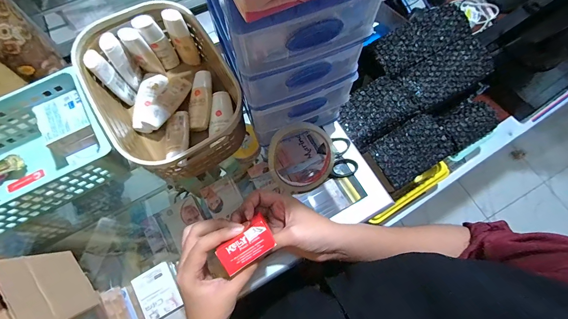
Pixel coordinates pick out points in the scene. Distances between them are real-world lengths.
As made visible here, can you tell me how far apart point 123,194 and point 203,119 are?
530 mm

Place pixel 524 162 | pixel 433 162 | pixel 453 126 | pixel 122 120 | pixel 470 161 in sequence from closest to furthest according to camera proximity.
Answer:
pixel 122 120 < pixel 433 162 < pixel 453 126 < pixel 470 161 < pixel 524 162

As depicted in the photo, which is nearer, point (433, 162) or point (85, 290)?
point (85, 290)

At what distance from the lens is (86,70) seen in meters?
0.354

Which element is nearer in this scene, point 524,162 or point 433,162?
point 433,162

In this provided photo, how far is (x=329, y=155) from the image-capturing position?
1.269 ft

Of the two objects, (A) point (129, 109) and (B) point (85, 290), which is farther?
(A) point (129, 109)

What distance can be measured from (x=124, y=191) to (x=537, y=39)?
108.3 cm

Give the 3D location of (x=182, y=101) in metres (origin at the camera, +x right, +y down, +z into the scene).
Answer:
(-0.151, -0.087, 0.423)

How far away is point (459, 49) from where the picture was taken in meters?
0.574

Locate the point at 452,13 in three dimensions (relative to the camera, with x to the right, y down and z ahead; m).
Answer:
(0.343, -0.296, 0.577)

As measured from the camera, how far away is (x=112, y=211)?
2.570ft

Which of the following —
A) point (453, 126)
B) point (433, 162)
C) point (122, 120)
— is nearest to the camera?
point (122, 120)

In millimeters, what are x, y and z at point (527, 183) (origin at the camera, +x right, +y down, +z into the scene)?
(1179, 115, 1378)

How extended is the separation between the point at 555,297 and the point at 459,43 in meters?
0.487

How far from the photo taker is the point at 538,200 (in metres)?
1.367

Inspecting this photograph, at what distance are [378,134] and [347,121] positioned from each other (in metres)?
0.059

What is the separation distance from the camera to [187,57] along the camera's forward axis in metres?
0.455

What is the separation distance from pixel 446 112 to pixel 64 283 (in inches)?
25.87

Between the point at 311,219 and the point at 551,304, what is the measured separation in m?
0.241

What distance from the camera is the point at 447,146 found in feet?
1.648

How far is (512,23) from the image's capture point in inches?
28.88

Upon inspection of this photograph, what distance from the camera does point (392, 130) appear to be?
508 millimetres
